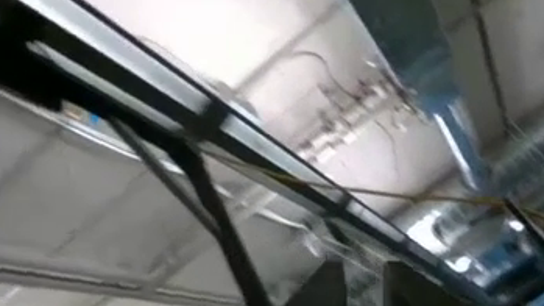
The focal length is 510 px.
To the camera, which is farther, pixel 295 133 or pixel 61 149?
pixel 295 133

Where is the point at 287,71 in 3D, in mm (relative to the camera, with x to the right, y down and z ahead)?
(99, -469, 2993)

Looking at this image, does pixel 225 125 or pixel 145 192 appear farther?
pixel 145 192

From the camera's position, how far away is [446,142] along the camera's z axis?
13.795 feet

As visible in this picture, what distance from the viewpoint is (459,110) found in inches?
144.23

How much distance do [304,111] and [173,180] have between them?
7.617 feet

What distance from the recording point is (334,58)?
3.068 meters

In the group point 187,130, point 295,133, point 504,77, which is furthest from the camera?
point 504,77

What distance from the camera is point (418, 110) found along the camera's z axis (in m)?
3.488

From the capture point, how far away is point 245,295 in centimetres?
91.5

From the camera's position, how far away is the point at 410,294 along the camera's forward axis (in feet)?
0.278

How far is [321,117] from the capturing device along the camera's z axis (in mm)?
3398

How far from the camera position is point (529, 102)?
175.62 inches

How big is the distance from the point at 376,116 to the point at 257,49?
1.167 m

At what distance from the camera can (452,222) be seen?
15.962 ft

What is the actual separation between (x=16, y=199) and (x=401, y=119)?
254.0cm

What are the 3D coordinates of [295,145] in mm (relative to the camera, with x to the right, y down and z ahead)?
(167, -42, 3468)

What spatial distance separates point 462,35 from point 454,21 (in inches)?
7.06

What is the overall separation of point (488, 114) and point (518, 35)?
0.856 m

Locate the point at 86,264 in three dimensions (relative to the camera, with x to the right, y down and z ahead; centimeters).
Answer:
(-119.0, 72.7, 334.6)

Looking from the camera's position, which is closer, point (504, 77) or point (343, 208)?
point (343, 208)

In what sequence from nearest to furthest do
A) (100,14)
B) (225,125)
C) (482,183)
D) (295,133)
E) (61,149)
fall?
(100,14) → (225,125) → (61,149) → (295,133) → (482,183)

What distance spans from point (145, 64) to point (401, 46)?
1.829 meters
